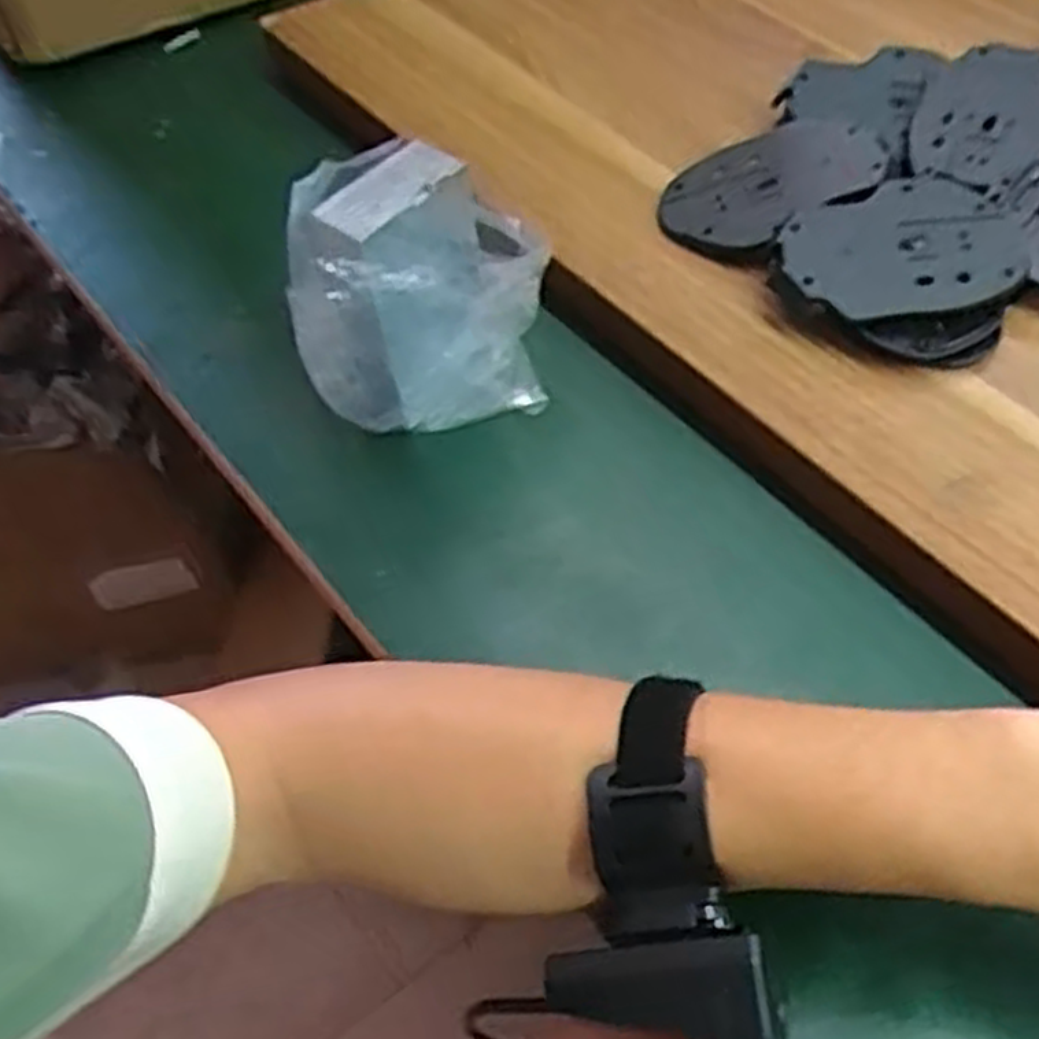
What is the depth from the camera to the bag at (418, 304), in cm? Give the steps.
Edges: (418, 140), (418, 433)
Actual span parallel to the image plane ≈ 12.2 cm
Span in the image = 433 − 140 = 293 px
Focal length ≈ 1080 px
Distance from the camera = focal length × actual span ÷ span in the image = 1080 × 12.2 ÷ 293 = 45.0 cm
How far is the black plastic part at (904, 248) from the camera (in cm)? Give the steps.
Edges: (779, 269), (1023, 234)
Actual span parallel to the image plane ≈ 11.2 cm
Span in the image = √((1023 − 779)² + (269 − 234)²) = 246 px
Distance from the camera = focal length × actual span ÷ span in the image = 1080 × 11.2 ÷ 246 = 49.2 cm
